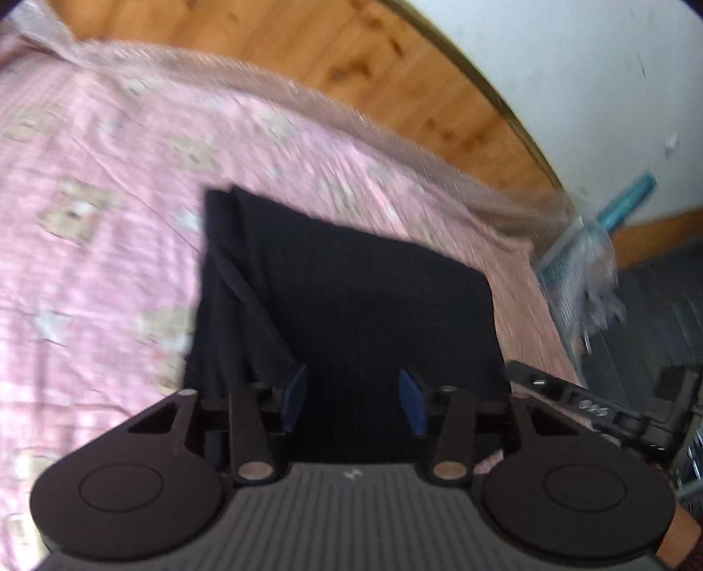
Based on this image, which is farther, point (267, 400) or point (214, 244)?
point (214, 244)

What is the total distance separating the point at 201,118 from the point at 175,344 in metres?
0.261

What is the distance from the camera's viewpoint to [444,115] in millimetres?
464

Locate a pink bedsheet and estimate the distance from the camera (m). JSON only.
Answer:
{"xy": [88, 264], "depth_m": 0.158}

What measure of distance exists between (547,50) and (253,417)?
0.604 meters

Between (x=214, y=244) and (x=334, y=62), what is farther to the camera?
(x=334, y=62)

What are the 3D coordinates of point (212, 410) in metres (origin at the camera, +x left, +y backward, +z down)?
(0.045, -0.091, 0.036)

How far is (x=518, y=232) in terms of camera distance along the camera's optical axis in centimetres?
79.1

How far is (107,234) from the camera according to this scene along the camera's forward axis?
176 mm

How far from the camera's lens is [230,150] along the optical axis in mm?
298

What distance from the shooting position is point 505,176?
0.621 metres

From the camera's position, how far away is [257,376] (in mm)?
178

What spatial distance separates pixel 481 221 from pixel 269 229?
1.895 feet

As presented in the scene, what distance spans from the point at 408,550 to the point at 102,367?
0.179m

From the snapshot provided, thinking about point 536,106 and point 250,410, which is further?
point 536,106

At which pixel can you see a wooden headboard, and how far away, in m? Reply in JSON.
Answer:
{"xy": [308, 53], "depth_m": 0.321}

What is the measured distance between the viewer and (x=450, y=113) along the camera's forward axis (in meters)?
0.463

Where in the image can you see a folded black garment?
(352,290)

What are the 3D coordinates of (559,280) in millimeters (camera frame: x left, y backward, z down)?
(-627, -856, -48)

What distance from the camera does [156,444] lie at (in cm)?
6.0
